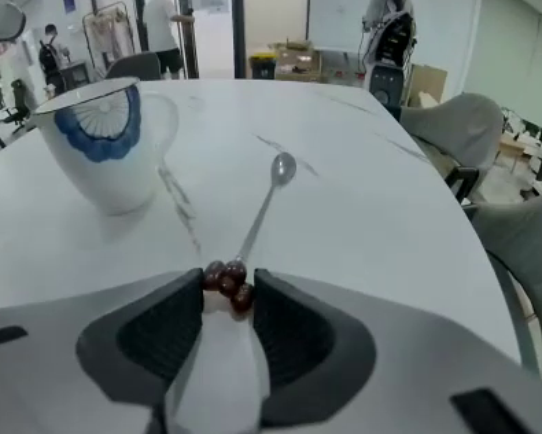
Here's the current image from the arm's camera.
<question>Which is closest to the camera between the spot at [384, 66] and the spot at [155, 234]?</question>
<answer>The spot at [155, 234]</answer>
<question>Which is closest to the camera between the spot at [417, 188] and the spot at [125, 7]?</question>
<answer>The spot at [417, 188]</answer>
<question>I want to know how far the spot at [148, 202] is from the camera. No need to be exact. Say it as you would aloud.</question>
<answer>Fifteen centimetres</answer>
<question>Compute the depth of the spot at [412, 230] in camera coordinates. No need to be exact. Say it as you would aloud.</question>
<answer>Sixteen centimetres</answer>
<question>Please tell me the depth of the spot at [155, 217] as seen from the camera. No need to be exact. Say it as you would aloud.</question>
<answer>Fourteen centimetres</answer>
